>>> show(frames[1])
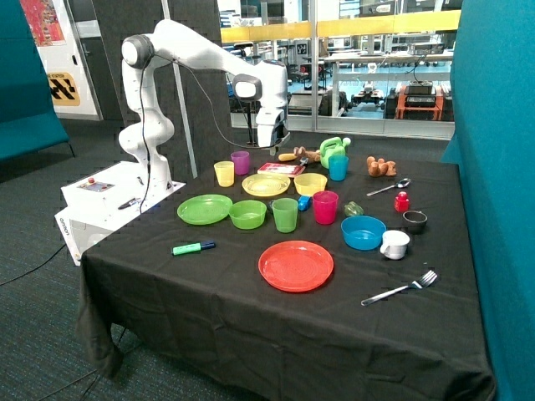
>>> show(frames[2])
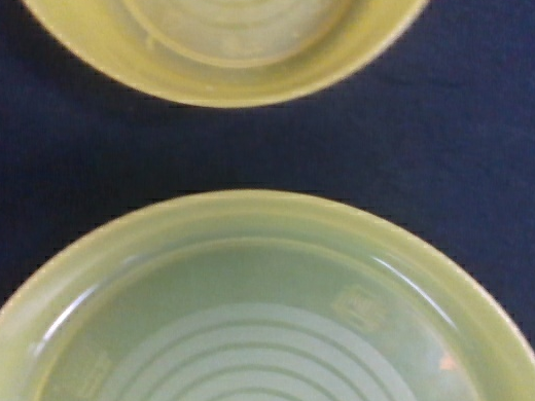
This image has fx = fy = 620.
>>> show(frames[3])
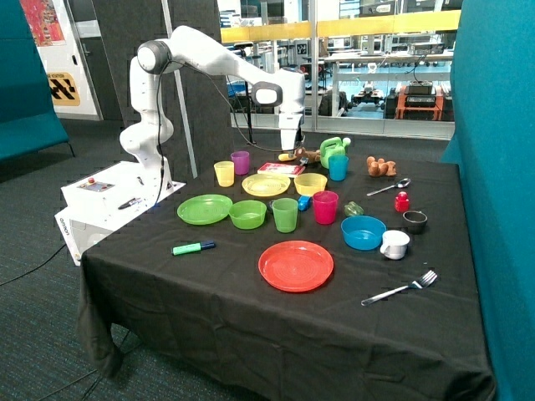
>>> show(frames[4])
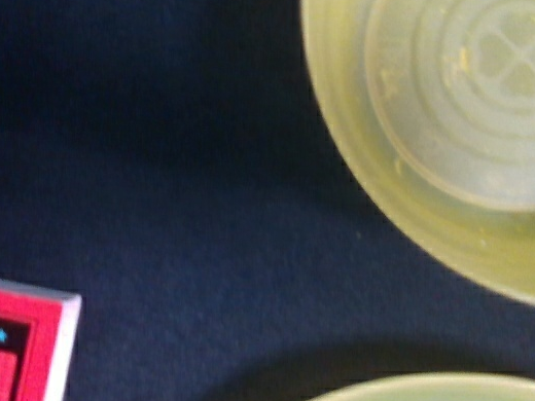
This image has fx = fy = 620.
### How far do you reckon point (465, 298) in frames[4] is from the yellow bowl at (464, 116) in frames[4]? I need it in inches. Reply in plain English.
In the real scene, point (465, 298) in frames[4] and the yellow bowl at (464, 116) in frames[4] are separated by 2.0in, point to point.

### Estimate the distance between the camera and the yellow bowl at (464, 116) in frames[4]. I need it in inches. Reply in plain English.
The yellow bowl at (464, 116) in frames[4] is at a depth of 6.7in.

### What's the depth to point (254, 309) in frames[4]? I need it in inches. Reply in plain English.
Point (254, 309) in frames[4] lies at roughly 6.8in from the camera.

